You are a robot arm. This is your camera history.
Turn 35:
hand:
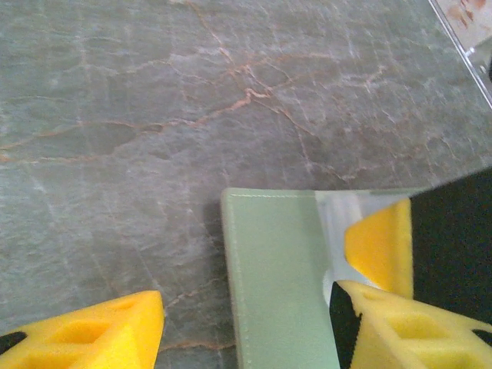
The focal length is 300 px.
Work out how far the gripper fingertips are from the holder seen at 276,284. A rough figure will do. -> About 62 mm
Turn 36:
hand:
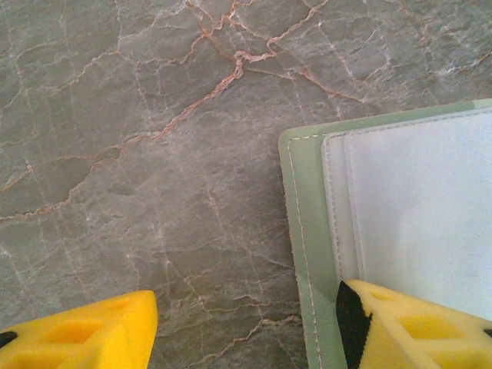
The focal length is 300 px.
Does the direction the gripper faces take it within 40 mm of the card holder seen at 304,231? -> Yes
